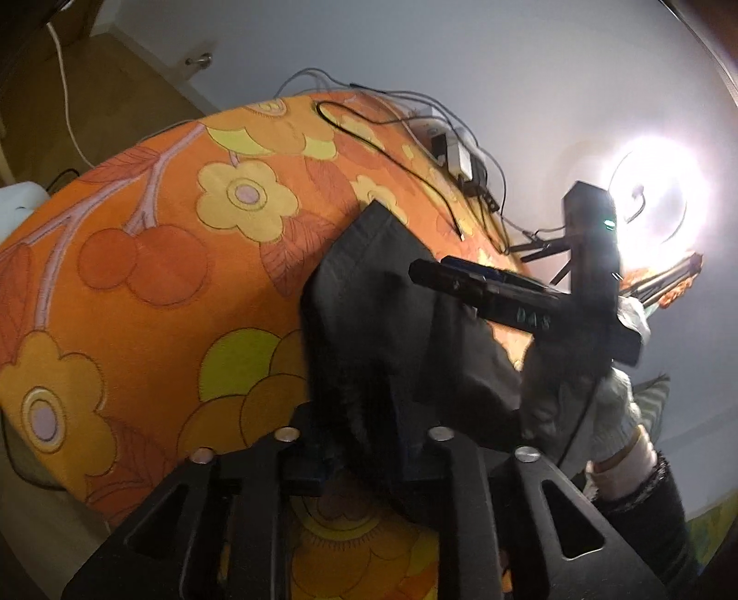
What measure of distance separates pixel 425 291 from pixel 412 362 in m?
0.06

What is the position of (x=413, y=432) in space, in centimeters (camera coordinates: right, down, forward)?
(1.6, 4.0, 8.4)

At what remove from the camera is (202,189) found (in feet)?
0.42

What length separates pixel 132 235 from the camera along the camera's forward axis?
0.309ft

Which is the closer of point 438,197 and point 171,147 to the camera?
point 171,147

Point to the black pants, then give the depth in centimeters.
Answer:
(370, 296), 17.6 centimeters

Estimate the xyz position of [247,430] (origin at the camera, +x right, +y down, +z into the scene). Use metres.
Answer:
(-0.047, 0.050, 0.100)

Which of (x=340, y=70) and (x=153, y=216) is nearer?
(x=153, y=216)

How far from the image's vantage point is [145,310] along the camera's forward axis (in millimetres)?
90

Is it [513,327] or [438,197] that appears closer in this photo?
[513,327]

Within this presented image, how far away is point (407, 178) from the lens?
11.79 inches

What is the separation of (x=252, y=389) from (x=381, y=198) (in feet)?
0.65

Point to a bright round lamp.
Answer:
[659, 189]

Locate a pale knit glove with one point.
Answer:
(612, 406)

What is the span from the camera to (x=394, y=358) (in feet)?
0.55

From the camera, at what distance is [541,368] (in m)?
0.15

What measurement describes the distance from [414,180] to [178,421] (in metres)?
0.33

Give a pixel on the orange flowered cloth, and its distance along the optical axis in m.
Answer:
[152, 239], 0.101 m

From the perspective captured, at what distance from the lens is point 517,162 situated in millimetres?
448

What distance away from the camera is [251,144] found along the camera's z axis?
6.42 inches
